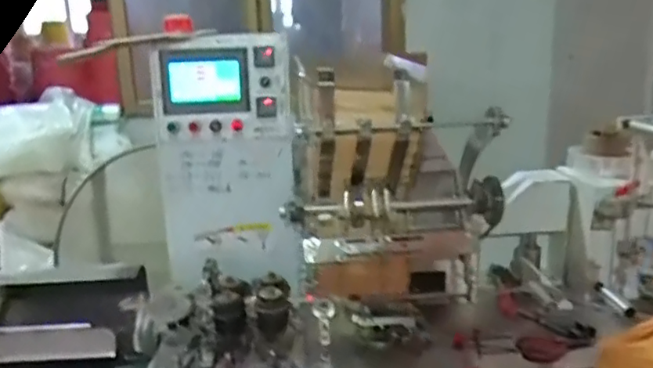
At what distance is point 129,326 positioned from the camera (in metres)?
1.312

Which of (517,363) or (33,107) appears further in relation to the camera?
(33,107)

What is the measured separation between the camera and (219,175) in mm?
1373

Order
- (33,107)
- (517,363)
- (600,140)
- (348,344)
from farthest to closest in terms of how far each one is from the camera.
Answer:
(33,107), (600,140), (348,344), (517,363)

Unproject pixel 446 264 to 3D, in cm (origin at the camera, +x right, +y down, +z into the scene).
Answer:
(29.5, 19.7, 143.6)

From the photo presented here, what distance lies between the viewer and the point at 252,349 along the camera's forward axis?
1259 millimetres

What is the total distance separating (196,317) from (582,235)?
0.947m

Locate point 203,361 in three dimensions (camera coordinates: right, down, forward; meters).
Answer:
(-0.252, 0.363, 1.199)

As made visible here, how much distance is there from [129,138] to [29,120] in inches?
17.09

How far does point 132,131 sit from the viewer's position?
2806 mm

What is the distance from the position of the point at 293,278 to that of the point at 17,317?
0.633 meters

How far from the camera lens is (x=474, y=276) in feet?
4.330

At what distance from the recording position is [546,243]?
1539 millimetres

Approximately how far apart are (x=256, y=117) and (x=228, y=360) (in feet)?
1.795

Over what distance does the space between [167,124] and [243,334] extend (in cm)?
50.4

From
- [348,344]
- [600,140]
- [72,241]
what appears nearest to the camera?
[348,344]

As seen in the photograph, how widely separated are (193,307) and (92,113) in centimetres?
180.9

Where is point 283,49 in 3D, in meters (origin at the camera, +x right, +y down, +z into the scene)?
(-0.099, -0.310, 1.352)

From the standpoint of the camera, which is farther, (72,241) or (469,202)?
(72,241)

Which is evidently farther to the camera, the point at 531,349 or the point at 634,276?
the point at 634,276

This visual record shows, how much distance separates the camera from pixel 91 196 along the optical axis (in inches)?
68.39

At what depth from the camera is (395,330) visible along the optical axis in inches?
50.25

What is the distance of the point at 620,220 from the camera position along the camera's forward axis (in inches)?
54.41
